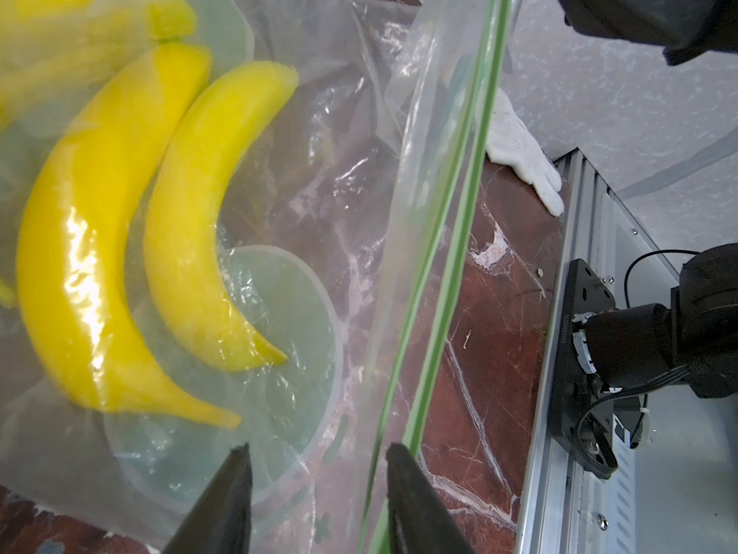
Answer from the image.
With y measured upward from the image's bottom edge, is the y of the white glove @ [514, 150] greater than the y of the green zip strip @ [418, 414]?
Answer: Yes
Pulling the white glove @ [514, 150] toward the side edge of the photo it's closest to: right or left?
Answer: Right
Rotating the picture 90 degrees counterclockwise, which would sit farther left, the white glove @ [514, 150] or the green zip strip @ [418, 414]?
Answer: The white glove
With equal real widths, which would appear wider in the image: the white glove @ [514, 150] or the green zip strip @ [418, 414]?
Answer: The green zip strip
